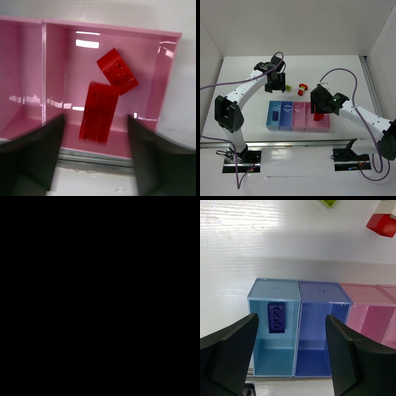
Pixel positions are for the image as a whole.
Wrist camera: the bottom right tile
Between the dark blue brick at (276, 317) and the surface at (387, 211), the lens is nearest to the surface at (387, 211).
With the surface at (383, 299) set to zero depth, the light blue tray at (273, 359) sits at 8 cm.
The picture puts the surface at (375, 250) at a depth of 27 cm.
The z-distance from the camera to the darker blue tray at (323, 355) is 35 cm.
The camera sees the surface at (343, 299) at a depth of 24 cm.
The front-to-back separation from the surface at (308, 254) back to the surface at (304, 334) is 7 cm.
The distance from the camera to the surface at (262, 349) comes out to 35 cm.
